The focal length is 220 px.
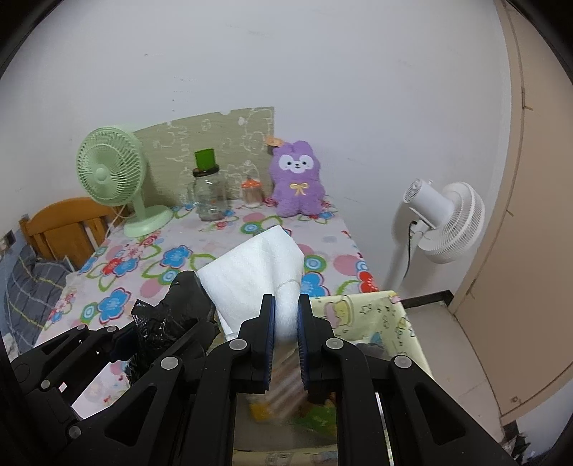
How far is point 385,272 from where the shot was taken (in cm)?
92.3

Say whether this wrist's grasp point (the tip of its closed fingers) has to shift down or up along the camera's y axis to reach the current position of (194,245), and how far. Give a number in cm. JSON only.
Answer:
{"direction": "up", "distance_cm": 3.7}

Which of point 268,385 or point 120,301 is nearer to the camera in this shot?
point 268,385

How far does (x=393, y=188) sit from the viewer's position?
696mm

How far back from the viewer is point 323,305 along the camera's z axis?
216mm

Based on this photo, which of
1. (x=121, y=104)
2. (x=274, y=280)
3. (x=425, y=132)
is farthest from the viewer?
(x=425, y=132)

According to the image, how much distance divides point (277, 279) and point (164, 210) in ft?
2.010

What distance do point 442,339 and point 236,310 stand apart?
4.256ft

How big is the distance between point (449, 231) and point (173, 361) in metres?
0.697

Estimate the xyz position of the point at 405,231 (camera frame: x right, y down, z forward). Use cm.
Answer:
(49.4, -5.8, 80.5)

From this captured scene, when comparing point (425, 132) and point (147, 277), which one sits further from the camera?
point (425, 132)

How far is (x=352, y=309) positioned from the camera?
21.8 cm

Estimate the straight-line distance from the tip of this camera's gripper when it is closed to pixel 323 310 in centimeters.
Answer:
10.2

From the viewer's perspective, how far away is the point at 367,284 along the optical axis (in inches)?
14.19

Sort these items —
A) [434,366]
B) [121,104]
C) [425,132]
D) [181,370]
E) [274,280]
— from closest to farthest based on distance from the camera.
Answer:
[181,370] → [274,280] → [121,104] → [425,132] → [434,366]

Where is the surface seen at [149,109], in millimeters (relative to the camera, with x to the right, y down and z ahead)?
(-416, -420, 487)

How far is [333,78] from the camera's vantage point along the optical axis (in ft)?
1.609

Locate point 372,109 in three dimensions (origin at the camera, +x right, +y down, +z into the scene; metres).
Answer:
(0.269, -0.419, 0.544)

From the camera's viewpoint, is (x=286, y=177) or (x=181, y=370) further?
(x=286, y=177)

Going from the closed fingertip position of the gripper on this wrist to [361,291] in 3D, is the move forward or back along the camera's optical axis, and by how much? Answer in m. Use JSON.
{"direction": "forward", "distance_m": 0.218}

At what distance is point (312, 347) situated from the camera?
7.7 cm

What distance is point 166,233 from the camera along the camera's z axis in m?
0.529

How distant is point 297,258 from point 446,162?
2.805 feet

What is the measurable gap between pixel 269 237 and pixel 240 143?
0.549 meters

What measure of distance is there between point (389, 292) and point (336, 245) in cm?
24.7

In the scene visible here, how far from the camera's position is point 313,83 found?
50.0 centimetres

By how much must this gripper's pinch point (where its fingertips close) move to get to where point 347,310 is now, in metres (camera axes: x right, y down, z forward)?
(0.065, 0.032, 0.090)
